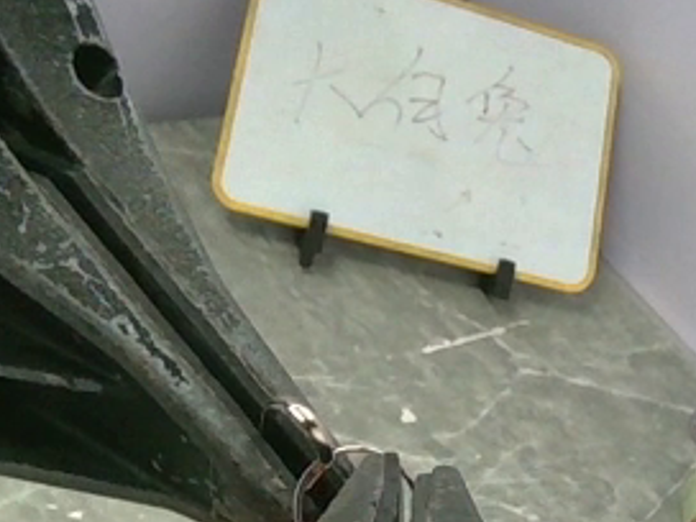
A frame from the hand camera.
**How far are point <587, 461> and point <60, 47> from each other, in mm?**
576

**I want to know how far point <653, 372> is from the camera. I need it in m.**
0.766

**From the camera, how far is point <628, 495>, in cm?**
66.0

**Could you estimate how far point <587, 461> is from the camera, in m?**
0.673

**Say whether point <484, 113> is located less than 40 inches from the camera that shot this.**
yes

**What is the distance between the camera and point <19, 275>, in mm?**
152

